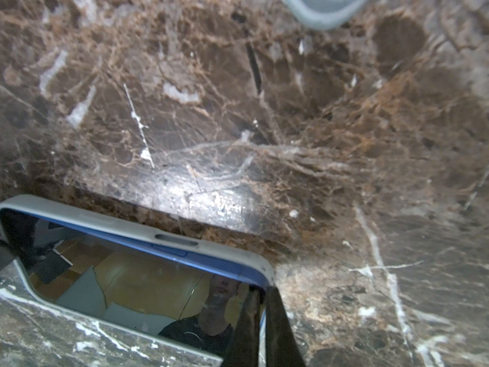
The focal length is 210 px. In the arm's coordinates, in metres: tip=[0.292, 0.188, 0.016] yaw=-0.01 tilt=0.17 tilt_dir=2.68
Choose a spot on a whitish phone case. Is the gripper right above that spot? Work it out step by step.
Whitish phone case: at (127, 225)
Spot straight below the gripper: (265, 270)
Offset right in the image ~ -0.071 m
Offset up in the image ~ 0.023 m
Image right, in the arm's axes = (cos(yaw), sin(yaw)) = (cos(-0.01), sin(-0.01)) = (1.000, -0.010)
Image up, in the arm's axes = (-sin(yaw), cos(yaw)) = (0.010, 1.000)
Move = offset right * image right + offset up * image up = -0.071 * (1.000, -0.010) + 0.023 * (0.010, 1.000) = (-0.071, 0.024) m
New position = tip + move = (0.292, 0.188) + (-0.071, 0.024) = (0.221, 0.212) m
Length of the move = sqrt((-0.071)**2 + 0.024**2) = 0.075 m
Lined up (within 0.02 m)? 0.075 >= 0.02, so no
